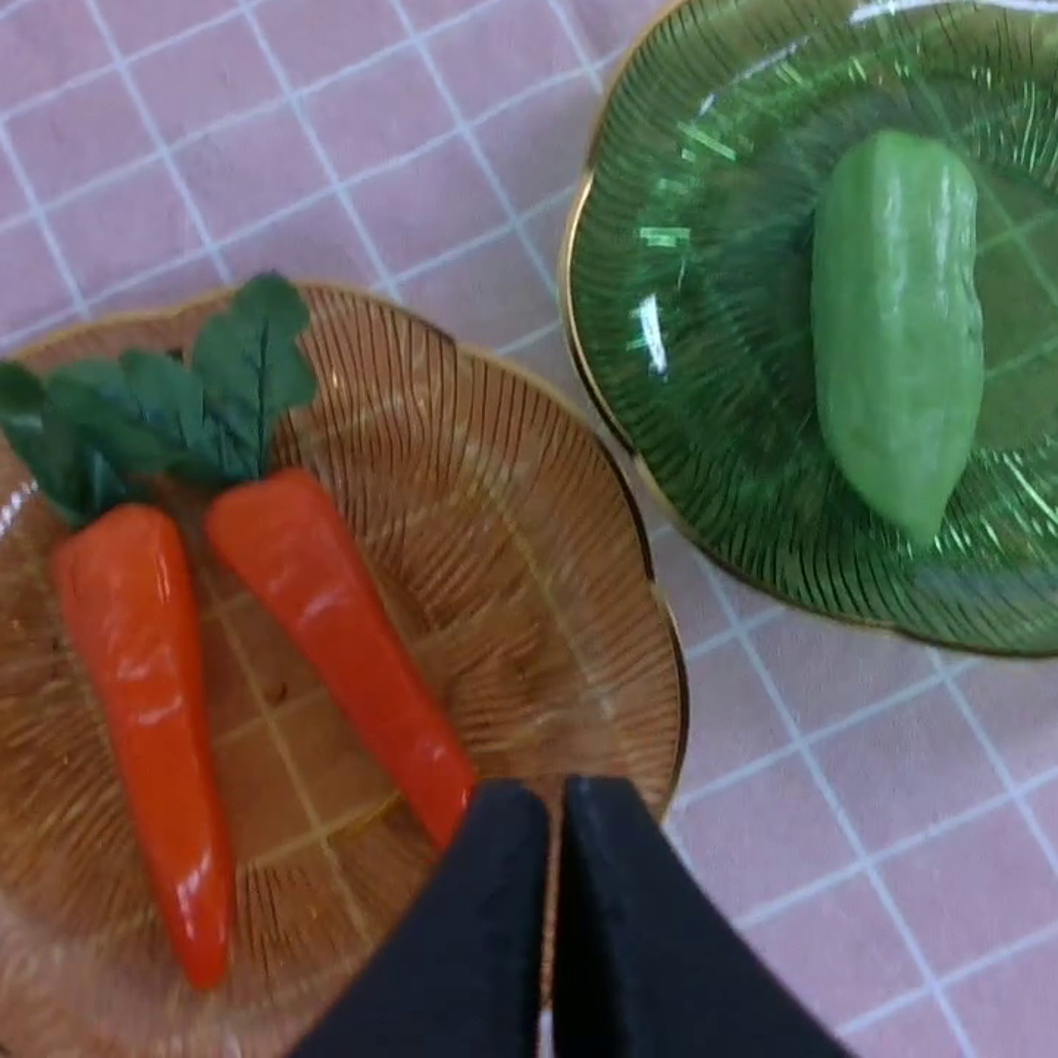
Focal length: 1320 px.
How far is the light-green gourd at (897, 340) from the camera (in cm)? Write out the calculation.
Physical size ≈ 12.1 cm
Opposite edges: (890, 131), (904, 532)
Size in pixels = √((904 - 890)² + (532 - 131)²) = 401 px
Distance from the camera = focal length · physical size / size in pixels = 1320 · 12.1 / 401 = 39.8 cm
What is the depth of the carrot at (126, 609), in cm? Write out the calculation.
Physical size ≈ 16.0 cm
Opposite edges: (41, 381), (233, 895)
Size in pixels = √((233 - 41)² + (895 - 381)²) = 549 px
Distance from the camera = focal length · physical size / size in pixels = 1320 · 16.0 / 549 = 38.5 cm
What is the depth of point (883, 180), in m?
0.393
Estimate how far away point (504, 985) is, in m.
0.082
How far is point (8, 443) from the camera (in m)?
0.398
